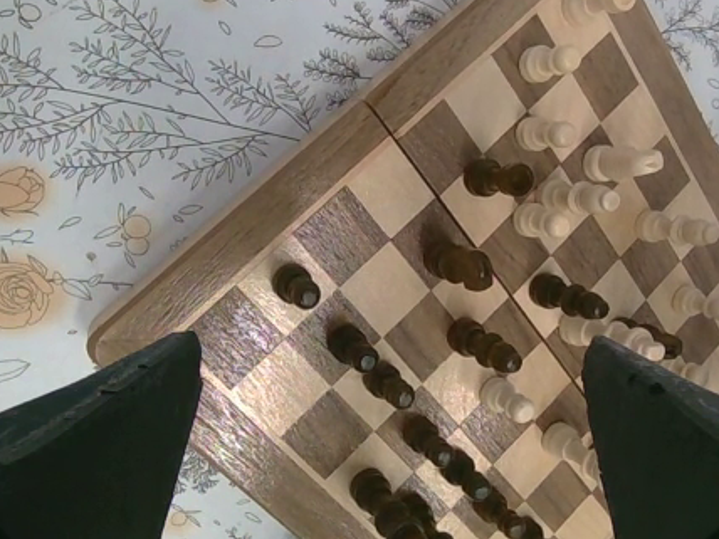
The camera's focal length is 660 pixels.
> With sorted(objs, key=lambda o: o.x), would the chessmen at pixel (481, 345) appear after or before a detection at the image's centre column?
after
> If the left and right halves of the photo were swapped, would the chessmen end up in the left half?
yes
